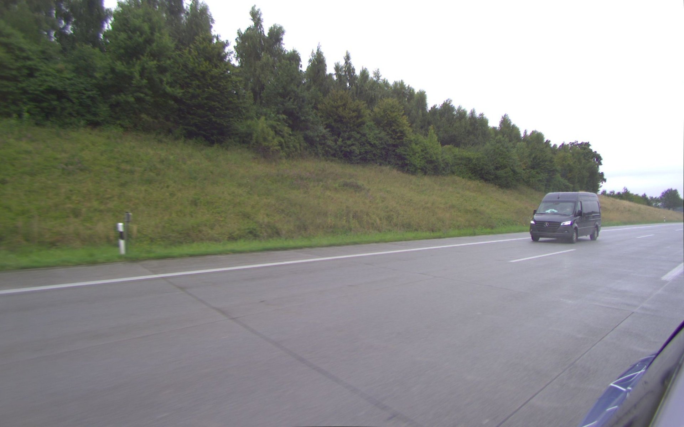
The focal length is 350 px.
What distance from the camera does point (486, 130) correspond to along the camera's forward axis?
7213 centimetres

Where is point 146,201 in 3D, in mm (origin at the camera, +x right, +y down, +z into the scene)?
(-8617, -347, 16002)

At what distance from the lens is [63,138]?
18659mm

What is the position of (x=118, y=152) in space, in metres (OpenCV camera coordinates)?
(-12.02, -3.03, 19.41)

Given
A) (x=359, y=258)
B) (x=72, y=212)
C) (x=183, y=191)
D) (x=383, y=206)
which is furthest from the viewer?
(x=383, y=206)

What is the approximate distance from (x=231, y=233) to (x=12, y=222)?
286 inches

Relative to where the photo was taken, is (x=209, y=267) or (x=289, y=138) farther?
(x=289, y=138)

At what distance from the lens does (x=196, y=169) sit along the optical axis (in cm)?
2083

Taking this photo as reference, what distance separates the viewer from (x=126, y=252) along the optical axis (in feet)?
34.5

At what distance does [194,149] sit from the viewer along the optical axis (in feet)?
80.2

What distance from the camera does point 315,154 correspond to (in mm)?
32429

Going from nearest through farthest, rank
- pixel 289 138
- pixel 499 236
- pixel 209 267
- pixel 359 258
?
pixel 209 267 → pixel 359 258 → pixel 499 236 → pixel 289 138

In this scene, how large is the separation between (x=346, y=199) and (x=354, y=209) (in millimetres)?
825

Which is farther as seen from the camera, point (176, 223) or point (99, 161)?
point (99, 161)

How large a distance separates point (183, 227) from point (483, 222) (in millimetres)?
24320

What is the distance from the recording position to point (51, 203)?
13.4 meters

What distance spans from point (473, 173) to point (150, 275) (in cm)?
4574

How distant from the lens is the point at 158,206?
1597cm

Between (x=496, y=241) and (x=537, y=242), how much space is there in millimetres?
1770

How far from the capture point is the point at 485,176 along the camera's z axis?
4941 cm

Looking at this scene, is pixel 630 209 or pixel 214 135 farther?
pixel 630 209

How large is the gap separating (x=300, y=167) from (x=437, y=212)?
11548mm

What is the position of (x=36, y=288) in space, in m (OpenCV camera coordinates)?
(-5.41, 1.37, 6.37)
